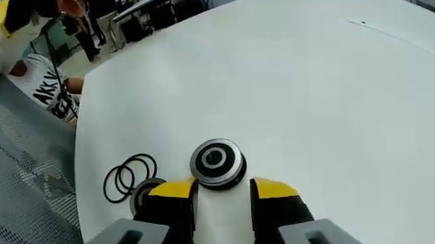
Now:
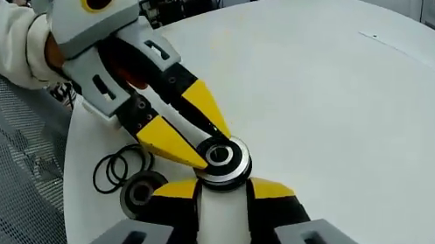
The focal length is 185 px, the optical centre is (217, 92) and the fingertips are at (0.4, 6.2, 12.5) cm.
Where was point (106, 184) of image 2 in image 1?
[116, 194]
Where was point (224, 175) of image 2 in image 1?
[219, 176]
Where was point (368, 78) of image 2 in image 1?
[359, 67]
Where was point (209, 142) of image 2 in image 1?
[204, 147]
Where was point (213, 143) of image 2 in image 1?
[208, 147]
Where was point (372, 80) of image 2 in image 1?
[363, 69]
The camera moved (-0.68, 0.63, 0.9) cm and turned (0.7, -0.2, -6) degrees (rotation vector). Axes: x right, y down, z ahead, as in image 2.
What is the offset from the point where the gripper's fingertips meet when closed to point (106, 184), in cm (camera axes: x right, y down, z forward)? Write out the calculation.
Match in image 1: (116, 194)
Lens distortion: too large to triangulate
Estimated depth ~ 13.1 cm
Right of the camera ~ -10.2 cm
Down from the camera ~ 8.5 cm
From the fingertips = (right, down, depth) - fingertips = (-10.2, 8.5, 13.1) - (0.4, 6.2, 12.5) = (-10.6, 2.3, 0.6) cm
Would closing now pinch that exact spot? no
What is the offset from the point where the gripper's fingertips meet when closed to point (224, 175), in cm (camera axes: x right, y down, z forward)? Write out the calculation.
Match in image 1: (219, 176)
Lens distortion: too large to triangulate
Estimated depth ~ 11.3 cm
Right of the camera ~ 0.4 cm
Down from the camera ~ 5.5 cm
From the fingertips = (right, down, depth) - fingertips = (0.4, 5.5, 11.3) - (0.4, 6.2, 12.5) = (0.0, -0.7, -1.2) cm
Would closing now pinch that exact spot? yes
